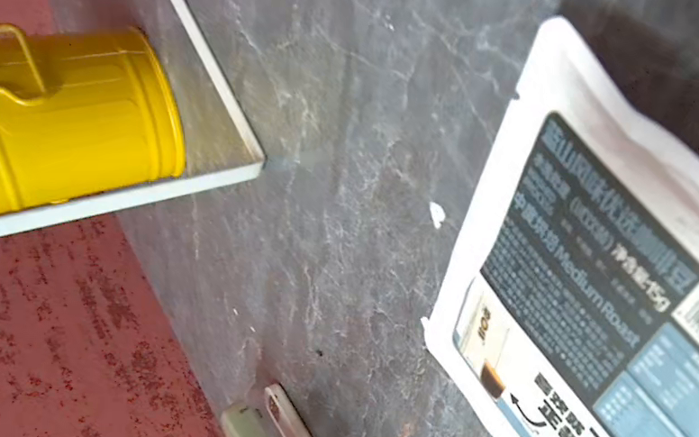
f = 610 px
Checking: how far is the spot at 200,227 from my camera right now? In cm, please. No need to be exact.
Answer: That's 49 centimeters.
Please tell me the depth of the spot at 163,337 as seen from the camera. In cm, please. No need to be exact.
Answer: Somewhere near 77 centimeters.
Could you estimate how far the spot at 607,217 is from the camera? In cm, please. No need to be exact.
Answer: Estimated at 14 centimeters.
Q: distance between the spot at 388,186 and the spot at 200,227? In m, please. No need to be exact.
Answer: 0.27 meters
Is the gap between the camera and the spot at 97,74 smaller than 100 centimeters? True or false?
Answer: True
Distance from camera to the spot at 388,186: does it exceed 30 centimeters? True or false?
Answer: False
